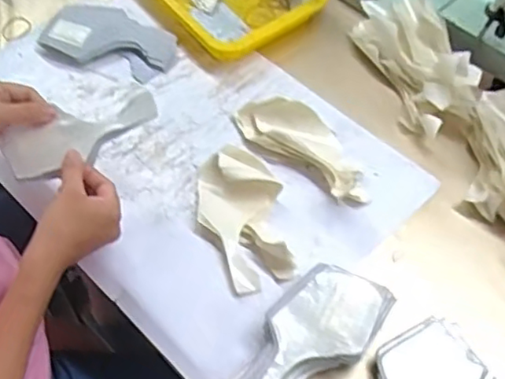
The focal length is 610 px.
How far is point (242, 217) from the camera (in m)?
0.69
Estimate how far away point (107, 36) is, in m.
0.85
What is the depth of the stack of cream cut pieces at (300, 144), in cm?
74.6
